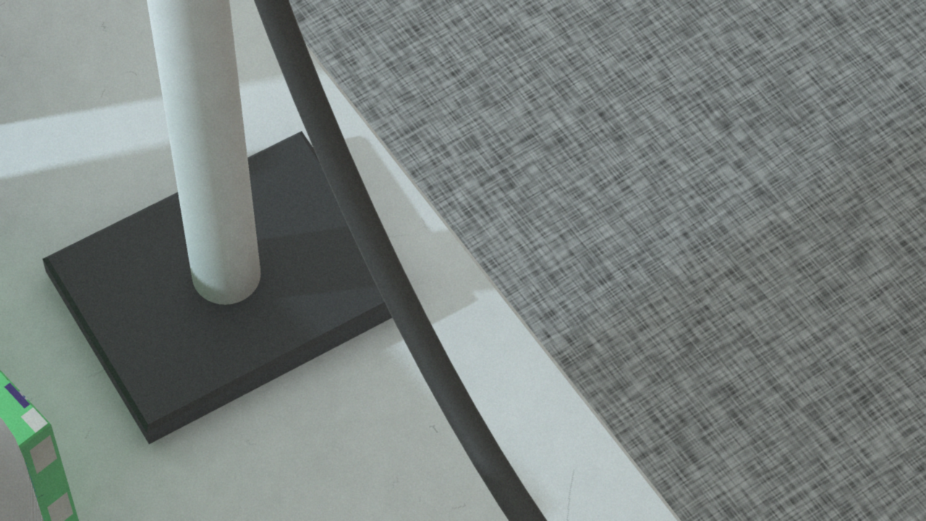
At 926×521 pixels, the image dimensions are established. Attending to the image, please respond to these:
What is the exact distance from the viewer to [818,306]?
1.967 m

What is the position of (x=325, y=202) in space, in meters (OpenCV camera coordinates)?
(-0.058, -0.025, 1.101)

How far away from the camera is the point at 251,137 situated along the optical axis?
1134mm

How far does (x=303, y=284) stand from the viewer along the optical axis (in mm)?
1081

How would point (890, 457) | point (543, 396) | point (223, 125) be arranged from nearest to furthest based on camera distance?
point (223, 125) → point (543, 396) → point (890, 457)

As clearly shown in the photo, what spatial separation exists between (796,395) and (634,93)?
289mm

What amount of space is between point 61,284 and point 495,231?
3.072ft

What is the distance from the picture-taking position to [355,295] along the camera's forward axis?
107.8cm

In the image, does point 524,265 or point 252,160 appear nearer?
point 252,160

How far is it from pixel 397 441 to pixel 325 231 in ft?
0.317

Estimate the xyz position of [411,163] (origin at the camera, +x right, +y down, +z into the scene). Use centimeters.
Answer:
(-4.0, -7.5, 202.6)

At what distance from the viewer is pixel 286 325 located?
1.071 metres

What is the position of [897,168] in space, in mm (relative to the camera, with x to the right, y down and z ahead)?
(339, -72, 2029)

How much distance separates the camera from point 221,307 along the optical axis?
3.527 feet

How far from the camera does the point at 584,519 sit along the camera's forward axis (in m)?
1.046

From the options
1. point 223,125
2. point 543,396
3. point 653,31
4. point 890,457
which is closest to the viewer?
point 223,125

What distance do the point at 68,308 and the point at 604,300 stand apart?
3.025ft

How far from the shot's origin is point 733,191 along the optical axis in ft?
6.617

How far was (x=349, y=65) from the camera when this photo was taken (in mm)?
2070

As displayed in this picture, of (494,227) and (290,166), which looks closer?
(290,166)

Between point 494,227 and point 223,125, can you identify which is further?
point 494,227

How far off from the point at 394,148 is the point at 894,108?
397mm

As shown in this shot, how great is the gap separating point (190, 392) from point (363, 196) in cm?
25.1
